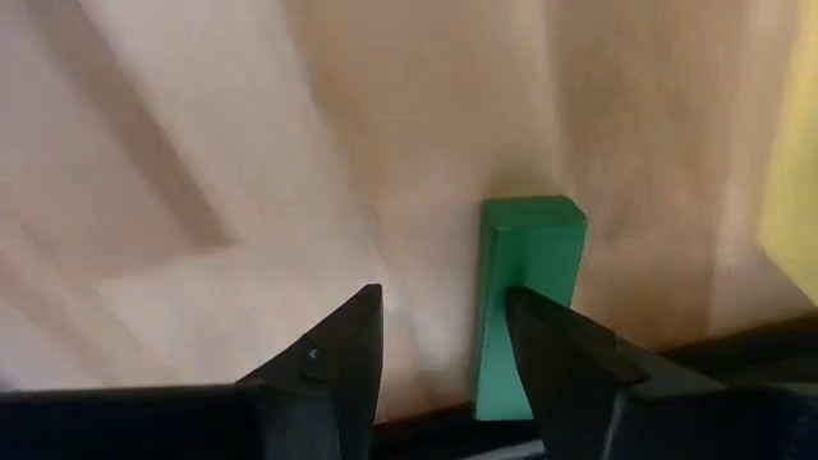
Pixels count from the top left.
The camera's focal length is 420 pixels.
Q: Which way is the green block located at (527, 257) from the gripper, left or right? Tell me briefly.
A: Relative to my fingers, the green block located at (527, 257) is on my right.
